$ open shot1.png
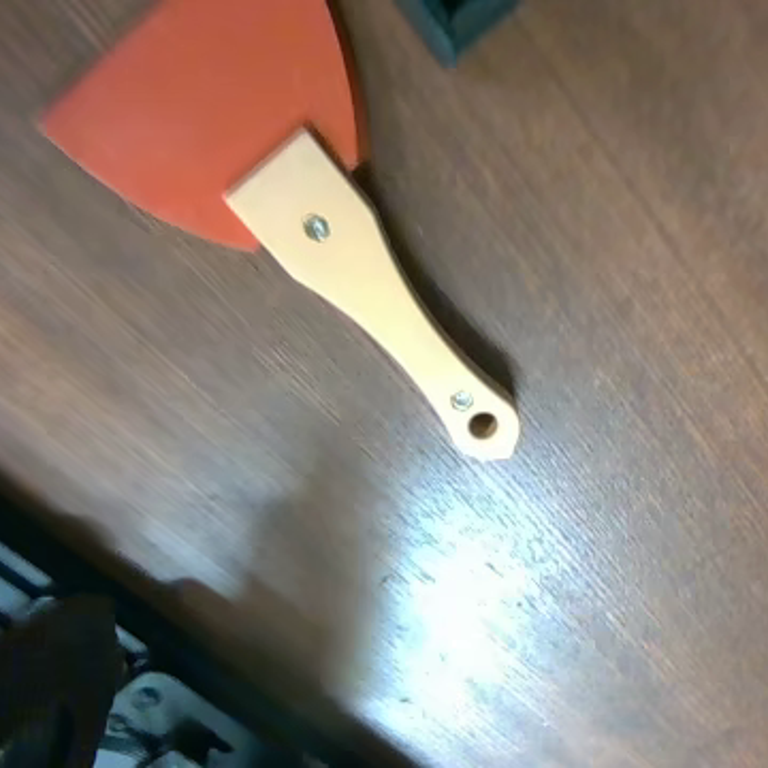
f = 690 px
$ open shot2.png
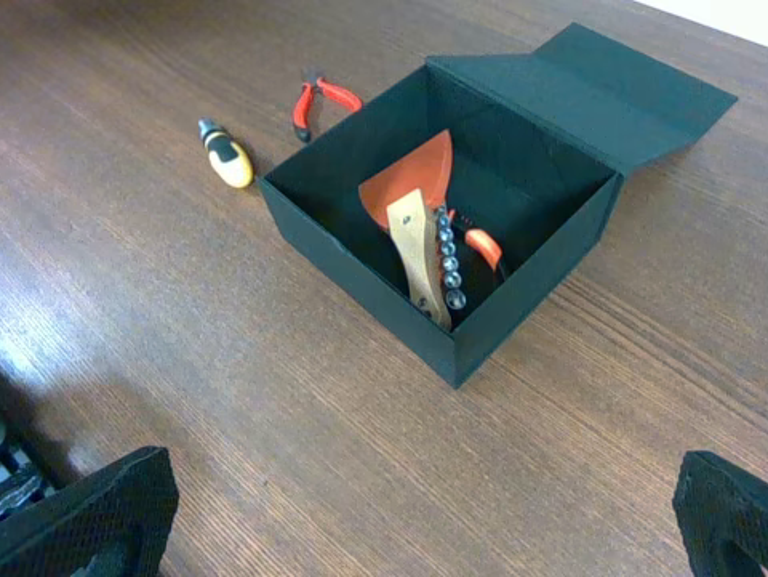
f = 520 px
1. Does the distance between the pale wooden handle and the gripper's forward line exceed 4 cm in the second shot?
yes
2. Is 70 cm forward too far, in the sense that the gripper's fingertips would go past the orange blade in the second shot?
yes
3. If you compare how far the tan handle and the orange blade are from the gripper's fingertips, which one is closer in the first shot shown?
the tan handle
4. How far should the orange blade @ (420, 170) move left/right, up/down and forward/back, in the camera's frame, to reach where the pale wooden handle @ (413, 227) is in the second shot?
0.5 cm left, 5.0 cm down and 2.8 cm back
